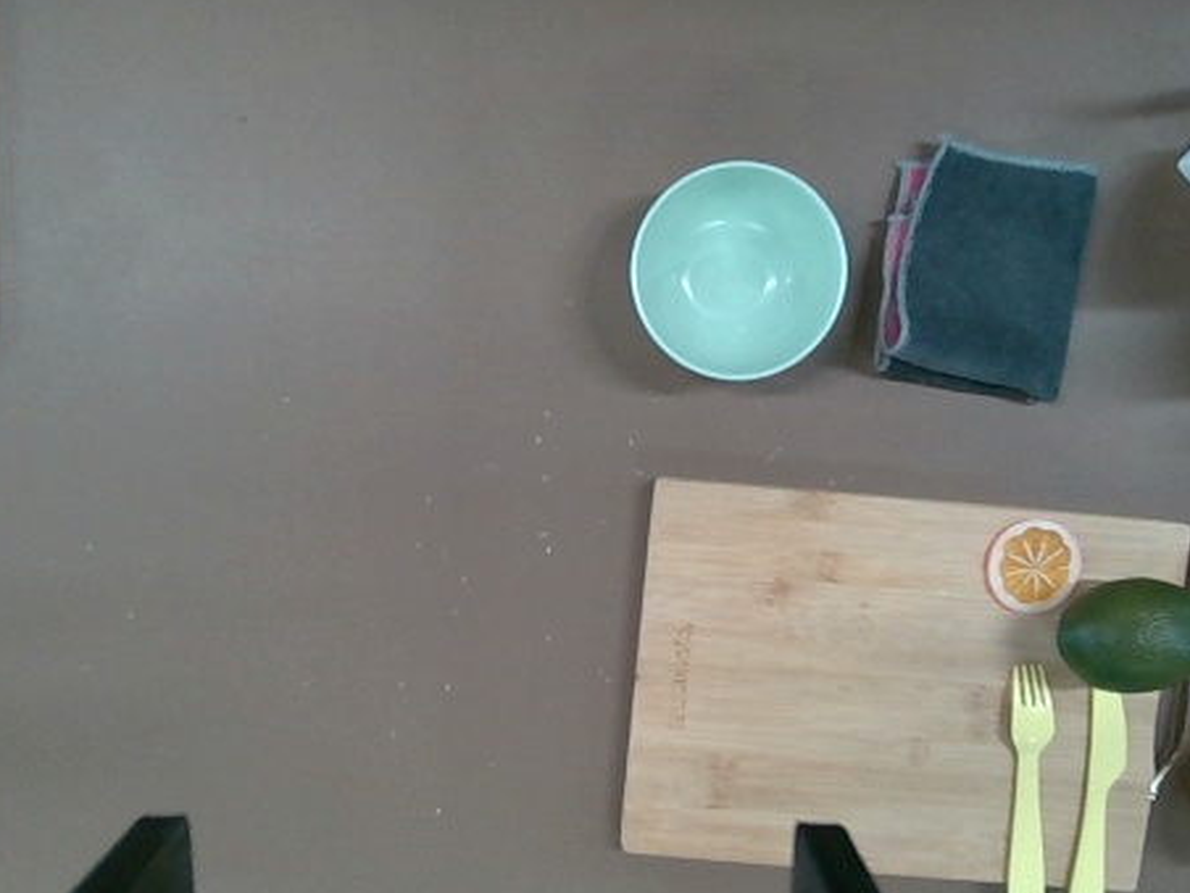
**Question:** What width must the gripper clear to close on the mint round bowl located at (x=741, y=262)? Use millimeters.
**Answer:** About 119 mm

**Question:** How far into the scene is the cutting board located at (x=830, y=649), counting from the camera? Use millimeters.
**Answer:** About 626 mm

